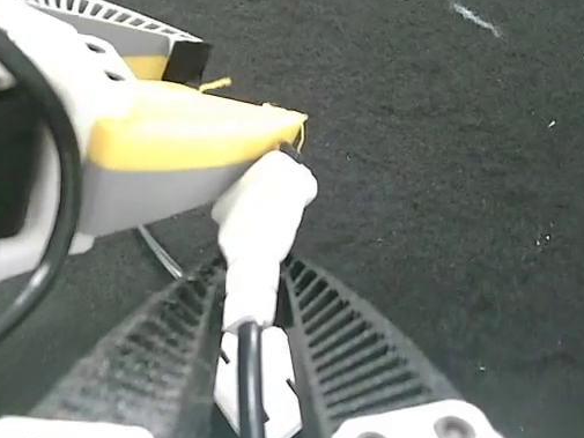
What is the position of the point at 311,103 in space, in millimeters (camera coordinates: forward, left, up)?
(254, -10, 57)

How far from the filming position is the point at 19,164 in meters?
0.082

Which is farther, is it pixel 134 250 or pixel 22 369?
pixel 134 250

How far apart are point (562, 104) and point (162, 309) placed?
0.772ft

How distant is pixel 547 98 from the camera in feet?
0.855

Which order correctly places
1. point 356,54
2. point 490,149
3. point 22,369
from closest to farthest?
point 22,369 → point 490,149 → point 356,54

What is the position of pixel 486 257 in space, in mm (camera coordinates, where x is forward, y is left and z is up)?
(217, -80, -16)

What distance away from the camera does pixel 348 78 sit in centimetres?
26.4

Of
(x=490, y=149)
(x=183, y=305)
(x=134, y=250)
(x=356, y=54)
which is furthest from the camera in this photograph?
(x=356, y=54)

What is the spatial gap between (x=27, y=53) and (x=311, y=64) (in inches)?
8.16

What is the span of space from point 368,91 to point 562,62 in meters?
0.107

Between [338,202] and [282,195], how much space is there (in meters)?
0.123

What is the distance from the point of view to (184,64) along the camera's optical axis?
0.154 metres

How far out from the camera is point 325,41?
0.276m

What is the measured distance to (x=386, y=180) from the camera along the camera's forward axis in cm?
23.4

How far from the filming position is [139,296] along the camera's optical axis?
20.4 centimetres

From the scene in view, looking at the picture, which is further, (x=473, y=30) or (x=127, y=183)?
(x=473, y=30)

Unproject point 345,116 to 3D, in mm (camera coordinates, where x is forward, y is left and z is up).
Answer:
(251, -26, 50)

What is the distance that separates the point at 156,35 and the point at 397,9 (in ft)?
0.620

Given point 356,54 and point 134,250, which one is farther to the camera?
point 356,54

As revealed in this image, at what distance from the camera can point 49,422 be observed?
77 mm

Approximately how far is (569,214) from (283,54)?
0.156 meters

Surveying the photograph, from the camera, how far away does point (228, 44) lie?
273mm
